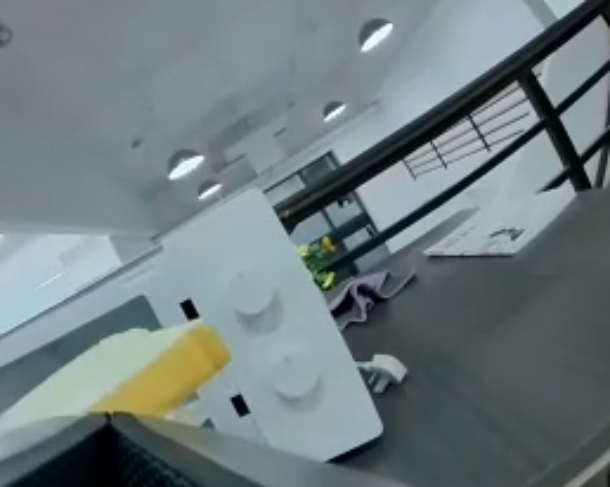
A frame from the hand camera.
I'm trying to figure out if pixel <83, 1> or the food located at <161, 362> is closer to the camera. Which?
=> The food located at <161, 362>.
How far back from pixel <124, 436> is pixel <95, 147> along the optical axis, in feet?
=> 12.5 feet.
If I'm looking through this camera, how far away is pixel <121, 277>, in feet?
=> 1.0 feet.
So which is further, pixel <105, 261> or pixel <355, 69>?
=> Pixel <355, 69>.
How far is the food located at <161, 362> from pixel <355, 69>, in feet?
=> 21.4 feet.
